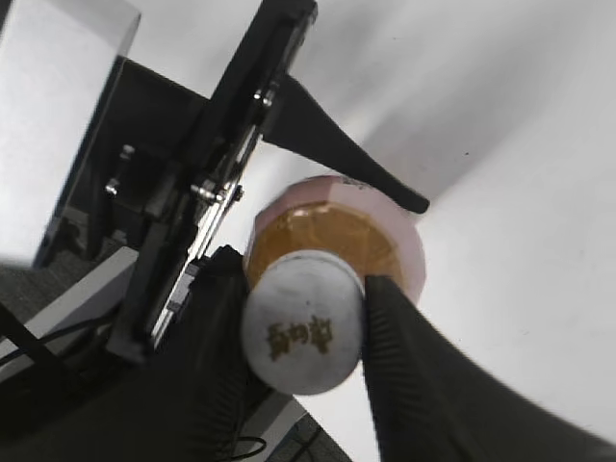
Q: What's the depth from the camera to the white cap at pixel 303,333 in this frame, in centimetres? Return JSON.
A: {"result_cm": 10.3}
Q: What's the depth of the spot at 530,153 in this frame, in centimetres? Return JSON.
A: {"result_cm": 29.1}
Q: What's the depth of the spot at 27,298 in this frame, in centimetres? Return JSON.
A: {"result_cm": 133.0}
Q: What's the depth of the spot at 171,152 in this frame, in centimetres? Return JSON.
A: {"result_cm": 14.7}
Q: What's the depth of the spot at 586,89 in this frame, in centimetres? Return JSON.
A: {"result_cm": 28.0}
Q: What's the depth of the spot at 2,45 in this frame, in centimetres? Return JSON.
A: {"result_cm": 8.7}
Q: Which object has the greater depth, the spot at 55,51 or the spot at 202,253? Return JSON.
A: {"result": "spot at 202,253"}
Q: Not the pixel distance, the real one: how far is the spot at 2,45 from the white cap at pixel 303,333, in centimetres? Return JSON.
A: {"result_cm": 8.1}
